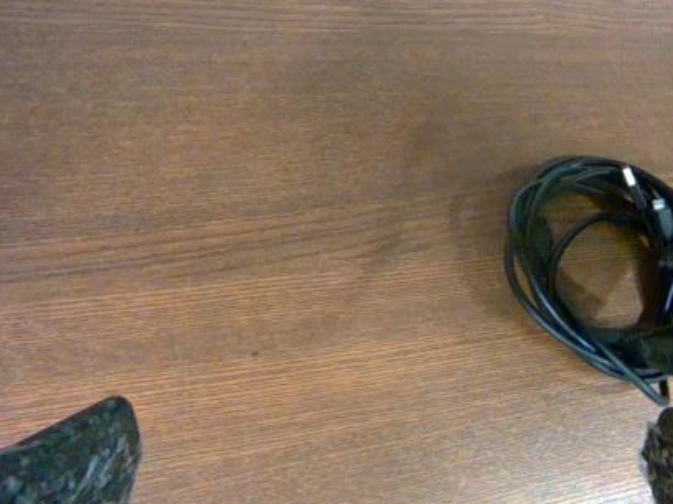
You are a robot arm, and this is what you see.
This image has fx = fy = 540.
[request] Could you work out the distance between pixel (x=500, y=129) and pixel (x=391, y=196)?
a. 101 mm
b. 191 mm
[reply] a
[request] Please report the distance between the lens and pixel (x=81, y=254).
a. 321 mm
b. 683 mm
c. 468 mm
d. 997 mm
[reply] a
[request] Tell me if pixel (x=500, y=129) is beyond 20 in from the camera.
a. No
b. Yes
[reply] a
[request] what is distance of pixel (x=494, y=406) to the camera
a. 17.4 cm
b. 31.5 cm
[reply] b
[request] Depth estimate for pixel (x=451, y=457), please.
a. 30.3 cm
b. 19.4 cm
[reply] a
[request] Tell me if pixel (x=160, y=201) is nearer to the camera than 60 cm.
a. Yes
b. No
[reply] a
